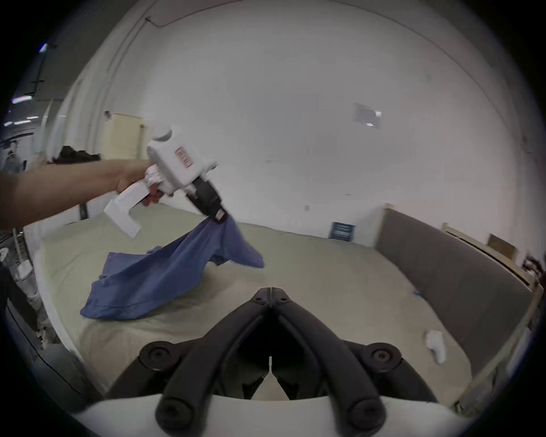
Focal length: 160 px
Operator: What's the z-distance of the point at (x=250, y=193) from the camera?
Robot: 1.178 metres
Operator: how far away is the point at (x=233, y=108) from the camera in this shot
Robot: 1.039 metres
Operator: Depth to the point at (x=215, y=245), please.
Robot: 0.372 metres
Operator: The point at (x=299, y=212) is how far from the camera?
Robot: 1.162 metres
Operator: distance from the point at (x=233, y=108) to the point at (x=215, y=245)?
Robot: 1.147 metres
